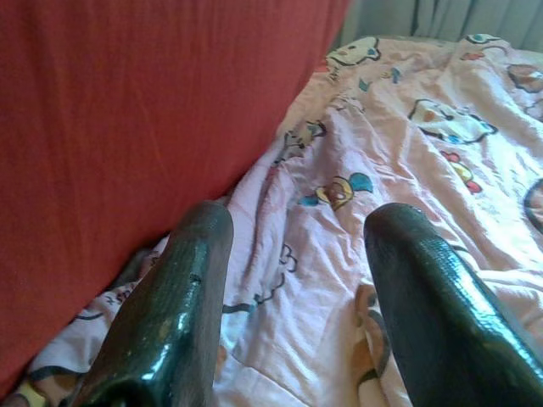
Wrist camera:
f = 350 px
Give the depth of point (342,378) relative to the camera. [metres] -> 0.385 metres
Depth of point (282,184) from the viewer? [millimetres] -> 599 millimetres
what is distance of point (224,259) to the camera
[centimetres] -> 9.4 centimetres
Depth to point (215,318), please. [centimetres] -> 8.0 centimetres
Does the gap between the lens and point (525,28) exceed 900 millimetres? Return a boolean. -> true
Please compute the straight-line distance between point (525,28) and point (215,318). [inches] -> 59.1 inches
